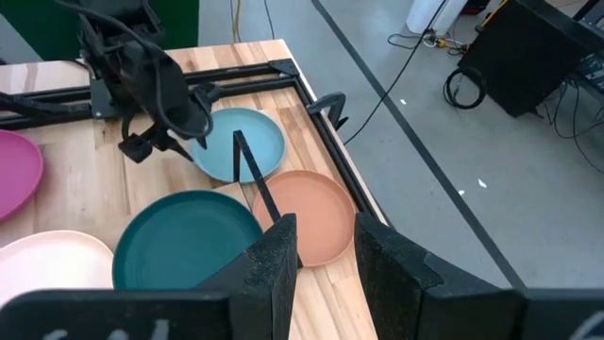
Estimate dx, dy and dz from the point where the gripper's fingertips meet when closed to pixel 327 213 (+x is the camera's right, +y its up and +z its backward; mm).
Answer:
(41, -61, -470)

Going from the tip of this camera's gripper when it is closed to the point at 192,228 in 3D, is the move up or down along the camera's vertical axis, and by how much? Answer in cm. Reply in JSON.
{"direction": "down", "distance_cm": 6.1}

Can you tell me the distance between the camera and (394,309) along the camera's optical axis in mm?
72

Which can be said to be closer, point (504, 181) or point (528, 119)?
point (504, 181)

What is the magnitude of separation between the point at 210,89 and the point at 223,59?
289 millimetres

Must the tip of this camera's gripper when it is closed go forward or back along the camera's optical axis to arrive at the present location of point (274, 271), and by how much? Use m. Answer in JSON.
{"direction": "back", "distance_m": 0.044}

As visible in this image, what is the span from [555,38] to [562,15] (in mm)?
232

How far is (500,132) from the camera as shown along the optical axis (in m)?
2.09

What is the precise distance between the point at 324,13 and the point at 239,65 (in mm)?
2170

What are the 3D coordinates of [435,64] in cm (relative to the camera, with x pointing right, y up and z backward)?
(108.4, 85.1, -243.9)

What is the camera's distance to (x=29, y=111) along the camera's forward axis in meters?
0.55

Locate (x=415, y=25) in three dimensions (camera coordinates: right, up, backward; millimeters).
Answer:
(1001, 1262, -2634)

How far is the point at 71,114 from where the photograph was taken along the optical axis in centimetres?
58.7

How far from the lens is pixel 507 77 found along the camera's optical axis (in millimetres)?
2105

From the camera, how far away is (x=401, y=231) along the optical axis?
1.55 meters

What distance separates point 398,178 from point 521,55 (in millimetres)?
1216

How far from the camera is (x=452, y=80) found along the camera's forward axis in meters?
2.25

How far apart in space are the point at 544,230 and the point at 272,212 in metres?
1.95

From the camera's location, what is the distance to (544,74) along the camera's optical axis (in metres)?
1.95

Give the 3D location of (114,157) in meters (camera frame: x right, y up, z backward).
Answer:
(-0.345, 0.027, -0.570)

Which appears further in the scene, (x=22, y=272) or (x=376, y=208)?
(x=376, y=208)

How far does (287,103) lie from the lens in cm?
72.4

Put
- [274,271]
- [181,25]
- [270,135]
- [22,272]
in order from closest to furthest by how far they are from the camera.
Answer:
[274,271] < [22,272] < [270,135] < [181,25]

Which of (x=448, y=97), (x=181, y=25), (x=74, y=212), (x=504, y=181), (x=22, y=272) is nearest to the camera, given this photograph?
(x=22, y=272)

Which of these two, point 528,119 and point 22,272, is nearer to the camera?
point 22,272

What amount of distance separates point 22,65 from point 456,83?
240.9 centimetres

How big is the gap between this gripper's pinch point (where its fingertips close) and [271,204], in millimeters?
265
